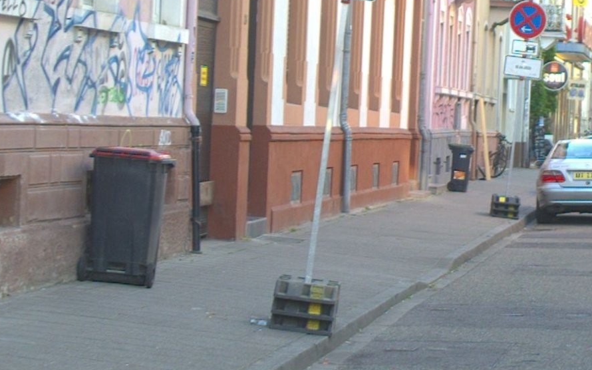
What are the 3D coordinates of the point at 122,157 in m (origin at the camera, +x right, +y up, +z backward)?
(-1.32, 0.21, -17.37)

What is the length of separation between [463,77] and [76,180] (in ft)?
96.3

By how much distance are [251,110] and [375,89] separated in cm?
986

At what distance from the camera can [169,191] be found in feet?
57.1

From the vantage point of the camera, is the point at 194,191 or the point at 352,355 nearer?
the point at 352,355

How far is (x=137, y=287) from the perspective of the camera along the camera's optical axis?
54.8 feet

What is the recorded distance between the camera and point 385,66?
113 feet

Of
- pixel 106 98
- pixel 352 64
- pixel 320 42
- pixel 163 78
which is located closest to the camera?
pixel 106 98

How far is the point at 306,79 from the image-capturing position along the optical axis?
2845cm

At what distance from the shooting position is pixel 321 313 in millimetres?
15438

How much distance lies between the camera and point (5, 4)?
49.2 feet

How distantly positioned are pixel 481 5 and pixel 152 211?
1278 inches

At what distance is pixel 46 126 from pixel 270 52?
9.94m

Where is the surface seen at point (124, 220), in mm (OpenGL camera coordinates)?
(-1304, -270, -17359)

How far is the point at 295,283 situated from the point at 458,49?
2715 centimetres

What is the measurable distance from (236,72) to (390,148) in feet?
35.8

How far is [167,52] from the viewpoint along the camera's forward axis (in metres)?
20.1

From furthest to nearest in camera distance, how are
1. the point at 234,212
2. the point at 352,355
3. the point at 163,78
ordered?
1. the point at 234,212
2. the point at 163,78
3. the point at 352,355

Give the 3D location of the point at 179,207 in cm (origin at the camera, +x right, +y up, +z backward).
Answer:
(-104, -20, -2031)

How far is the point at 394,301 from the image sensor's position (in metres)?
17.9

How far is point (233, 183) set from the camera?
2412 centimetres

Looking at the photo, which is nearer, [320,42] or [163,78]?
[163,78]

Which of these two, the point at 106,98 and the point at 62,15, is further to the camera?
the point at 106,98
